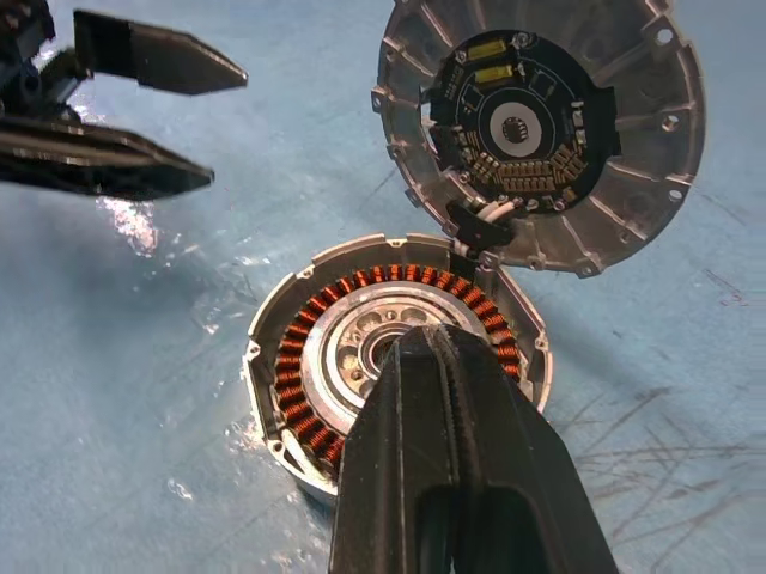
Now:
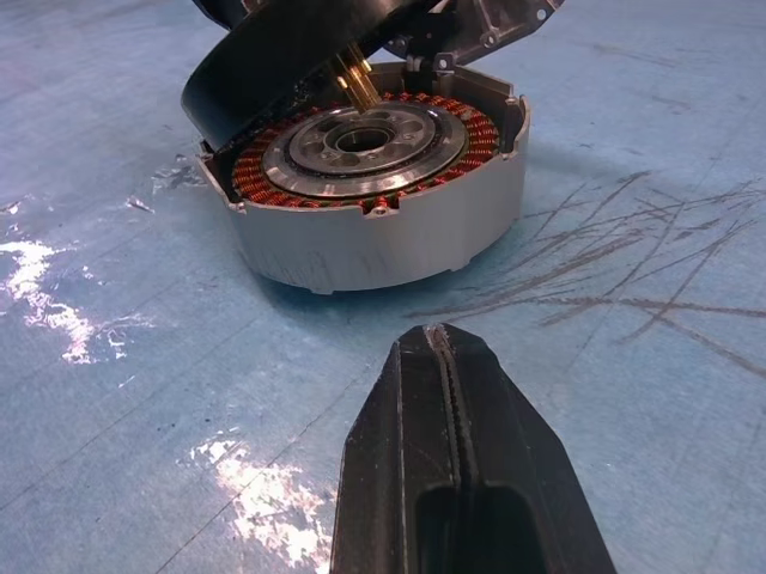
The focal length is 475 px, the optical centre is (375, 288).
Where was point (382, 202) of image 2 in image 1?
hidden
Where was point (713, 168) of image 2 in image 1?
[737, 401]
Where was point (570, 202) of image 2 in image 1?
[582, 417]
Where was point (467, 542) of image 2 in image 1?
on the gripper
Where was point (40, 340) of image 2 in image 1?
[108, 476]
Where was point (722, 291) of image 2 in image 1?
out of view
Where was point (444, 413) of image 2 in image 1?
on the gripper
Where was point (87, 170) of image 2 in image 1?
[151, 254]
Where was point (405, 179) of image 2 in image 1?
hidden
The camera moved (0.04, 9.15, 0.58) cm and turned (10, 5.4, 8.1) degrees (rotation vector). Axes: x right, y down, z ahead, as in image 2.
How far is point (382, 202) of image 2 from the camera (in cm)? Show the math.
Match in image 1: hidden, so can't triangulate
Estimated depth: about 11.6 cm
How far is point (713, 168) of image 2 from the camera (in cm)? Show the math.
Match in image 1: (737, 401)
Lens distortion: small
Corrected for the turn = (737, 401) rotated by (-10, -5.4, -8.1) degrees = (703, 433)
Shift in y = 433 - 168 = 265 px
Pixels from centre = 433 - 288 = 145 px
Depth = (focal length * move down - pixels from centre * move ahead) / shift = (475 * 9.15 - 145 * 0.58) / 265 = (4346.25 - 84.1) / 265 = 4262.15 / 265 = 16.1 cm
